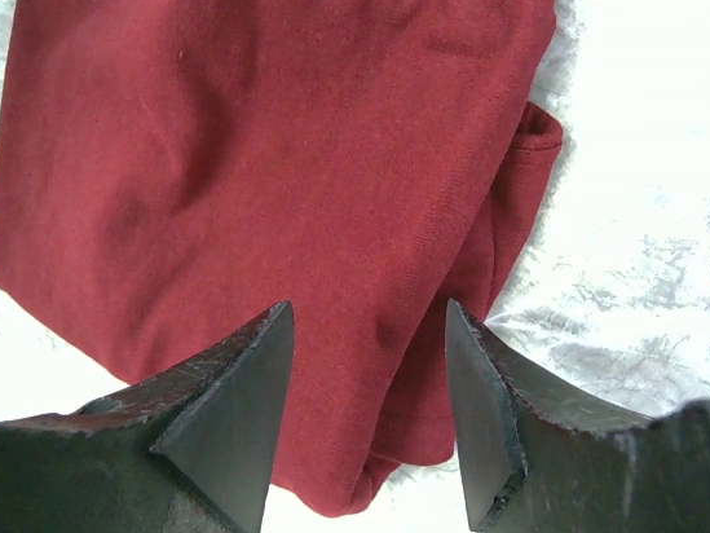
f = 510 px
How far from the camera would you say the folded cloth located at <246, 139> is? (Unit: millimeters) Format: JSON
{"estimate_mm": 201}
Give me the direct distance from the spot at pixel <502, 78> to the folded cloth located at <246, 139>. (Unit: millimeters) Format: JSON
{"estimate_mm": 100}
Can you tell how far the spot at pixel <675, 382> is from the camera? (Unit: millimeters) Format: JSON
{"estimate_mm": 176}
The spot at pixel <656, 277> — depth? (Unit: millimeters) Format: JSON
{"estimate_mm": 171}
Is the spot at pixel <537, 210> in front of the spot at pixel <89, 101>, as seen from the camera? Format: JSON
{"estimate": true}
